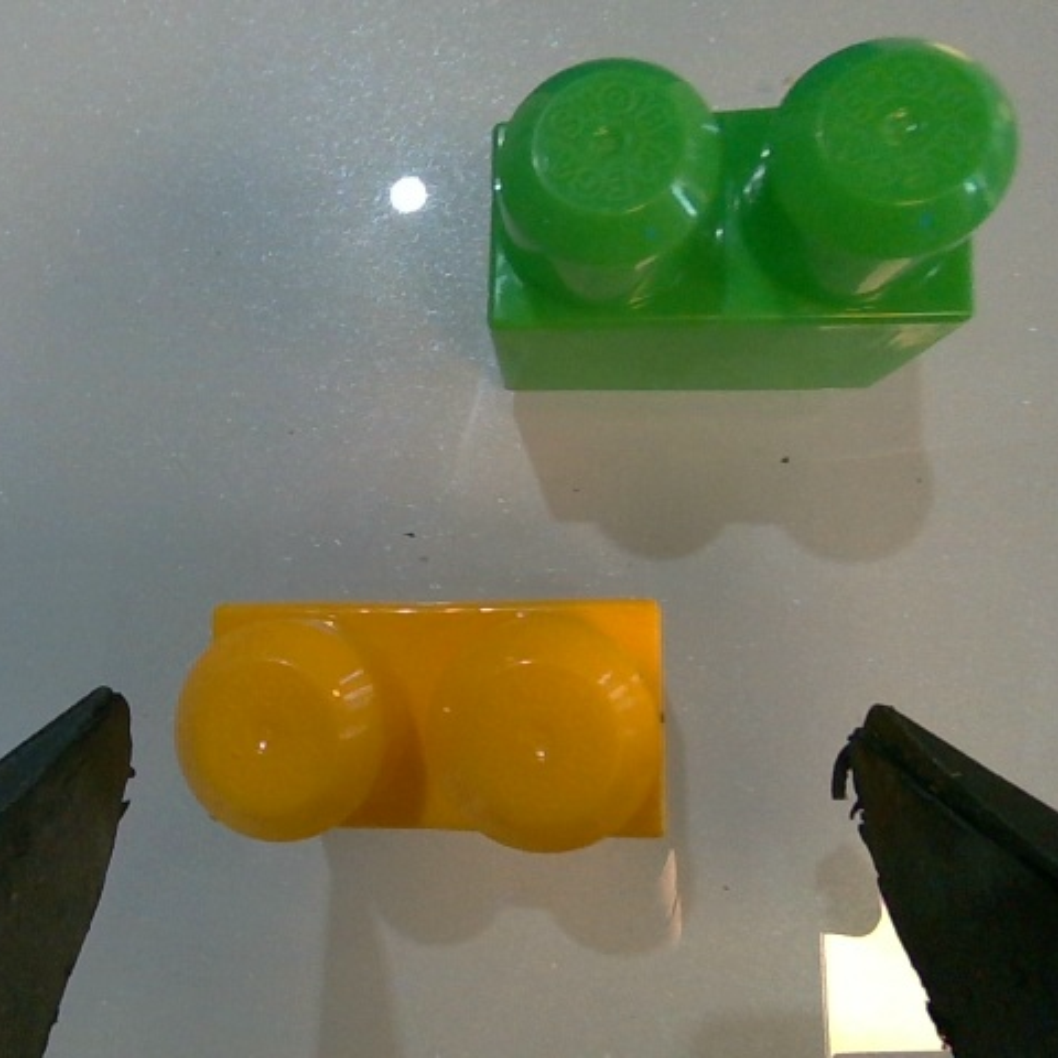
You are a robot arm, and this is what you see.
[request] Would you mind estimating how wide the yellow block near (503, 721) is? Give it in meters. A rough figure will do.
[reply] About 0.03 meters.
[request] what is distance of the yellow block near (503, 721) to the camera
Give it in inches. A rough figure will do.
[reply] About 4 inches.
